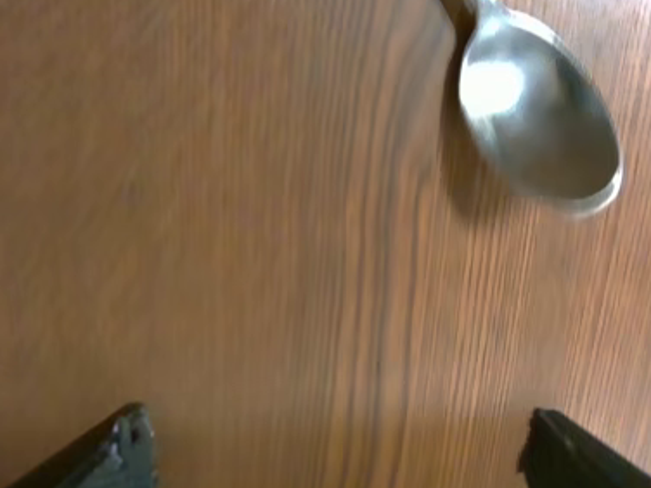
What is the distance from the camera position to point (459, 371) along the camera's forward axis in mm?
210

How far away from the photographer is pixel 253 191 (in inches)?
7.11

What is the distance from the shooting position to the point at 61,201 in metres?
0.17

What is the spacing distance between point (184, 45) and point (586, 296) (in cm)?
16.6

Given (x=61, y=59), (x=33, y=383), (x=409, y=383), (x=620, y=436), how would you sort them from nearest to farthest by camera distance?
1. (x=61, y=59)
2. (x=33, y=383)
3. (x=409, y=383)
4. (x=620, y=436)

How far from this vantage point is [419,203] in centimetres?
19.0

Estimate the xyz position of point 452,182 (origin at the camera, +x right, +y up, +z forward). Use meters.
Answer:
(0.043, 0.021, 0.189)

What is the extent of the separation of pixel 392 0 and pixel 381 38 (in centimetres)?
1.2

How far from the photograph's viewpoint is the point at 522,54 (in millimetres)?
175

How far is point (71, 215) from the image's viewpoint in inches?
6.88

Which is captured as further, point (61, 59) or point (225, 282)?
point (225, 282)

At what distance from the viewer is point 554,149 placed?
0.18 meters

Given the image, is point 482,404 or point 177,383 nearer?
point 177,383

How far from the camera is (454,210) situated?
0.631 feet

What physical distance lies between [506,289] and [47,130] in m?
0.16

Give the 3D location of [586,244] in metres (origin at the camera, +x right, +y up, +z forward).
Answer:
(0.096, 0.000, 0.203)

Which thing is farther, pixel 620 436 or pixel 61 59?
pixel 620 436

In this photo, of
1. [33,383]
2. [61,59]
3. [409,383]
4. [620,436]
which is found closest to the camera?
[61,59]

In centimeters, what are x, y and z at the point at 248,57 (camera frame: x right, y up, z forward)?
(-2.3, 5.7, 16.9)

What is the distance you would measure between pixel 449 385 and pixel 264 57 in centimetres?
13.4

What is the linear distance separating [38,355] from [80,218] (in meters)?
0.05

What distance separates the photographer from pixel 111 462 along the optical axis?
3.10 inches

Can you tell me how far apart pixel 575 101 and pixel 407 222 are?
0.220ft
